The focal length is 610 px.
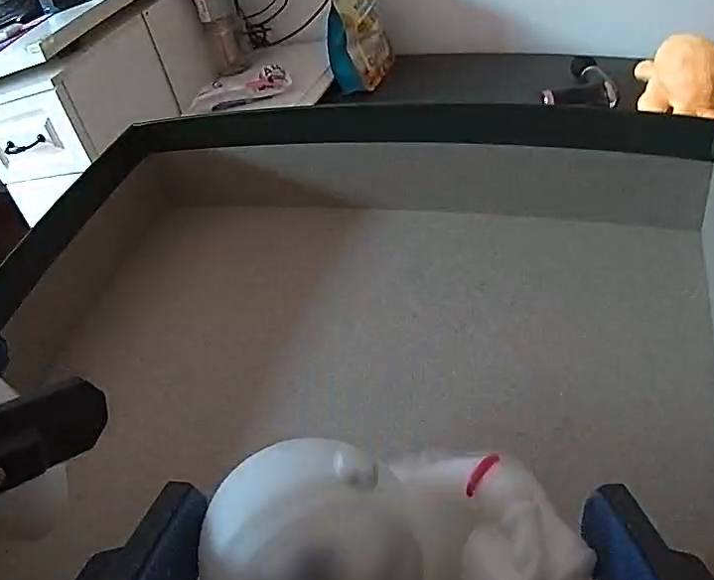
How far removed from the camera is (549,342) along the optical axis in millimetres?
208

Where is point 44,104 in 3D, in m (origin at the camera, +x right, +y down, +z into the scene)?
(-0.523, -0.316, 0.897)

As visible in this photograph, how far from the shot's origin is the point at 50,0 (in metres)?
0.981

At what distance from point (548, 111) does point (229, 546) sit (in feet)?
0.653

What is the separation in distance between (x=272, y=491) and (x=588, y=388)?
0.419ft

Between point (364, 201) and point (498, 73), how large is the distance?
0.914 m

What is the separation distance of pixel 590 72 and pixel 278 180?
2.831 feet

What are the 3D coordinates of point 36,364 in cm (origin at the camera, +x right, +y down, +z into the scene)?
(-14.1, 3.0, 24.1)

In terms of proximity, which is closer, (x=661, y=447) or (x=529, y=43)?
(x=661, y=447)

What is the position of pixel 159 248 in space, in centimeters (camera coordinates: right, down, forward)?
(-9.9, -2.2, 29.7)

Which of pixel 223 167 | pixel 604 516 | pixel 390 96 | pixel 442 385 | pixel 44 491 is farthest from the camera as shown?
pixel 390 96

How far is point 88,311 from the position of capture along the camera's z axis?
0.269 m

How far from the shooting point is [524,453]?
0.583 feet

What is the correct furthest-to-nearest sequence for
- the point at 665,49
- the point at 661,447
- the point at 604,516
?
the point at 665,49
the point at 661,447
the point at 604,516

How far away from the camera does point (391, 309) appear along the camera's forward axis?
0.770 ft

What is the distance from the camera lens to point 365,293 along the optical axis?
244 mm

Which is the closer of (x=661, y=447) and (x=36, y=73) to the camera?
(x=661, y=447)

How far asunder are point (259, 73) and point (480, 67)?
1.408ft

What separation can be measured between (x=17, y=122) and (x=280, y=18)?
59.8cm

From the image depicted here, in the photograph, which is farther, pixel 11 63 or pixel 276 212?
pixel 11 63

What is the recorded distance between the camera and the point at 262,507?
96 mm

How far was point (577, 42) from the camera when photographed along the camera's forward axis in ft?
3.586

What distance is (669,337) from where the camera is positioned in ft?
0.643
